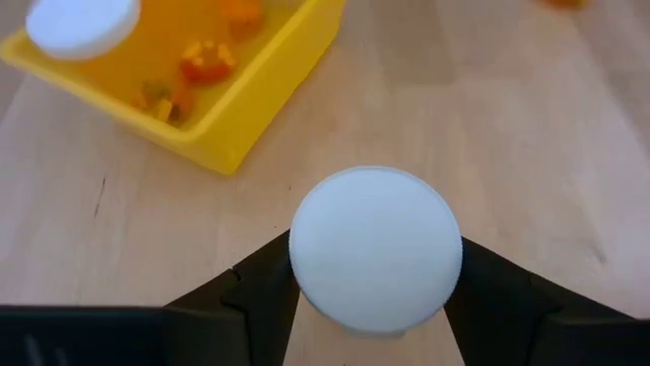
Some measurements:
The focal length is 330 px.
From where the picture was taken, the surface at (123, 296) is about 0.149m away.
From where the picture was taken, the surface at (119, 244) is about 0.160m away.
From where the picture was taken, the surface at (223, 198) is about 0.171m away.
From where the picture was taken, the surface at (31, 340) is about 0.036m away.
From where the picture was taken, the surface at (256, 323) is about 0.064m away.
